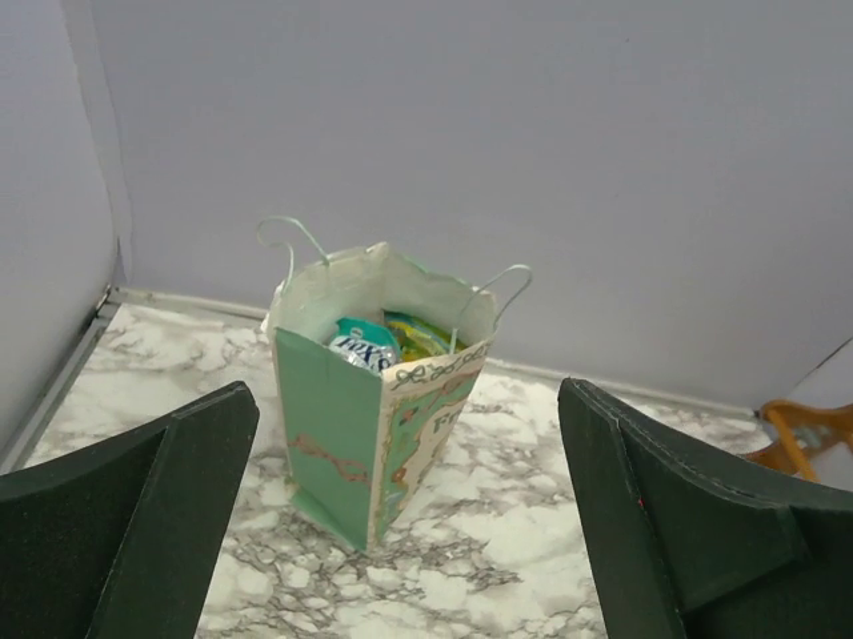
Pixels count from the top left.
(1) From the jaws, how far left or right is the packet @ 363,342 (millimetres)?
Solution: left 65mm
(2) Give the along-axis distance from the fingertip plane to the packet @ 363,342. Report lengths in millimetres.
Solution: 272mm
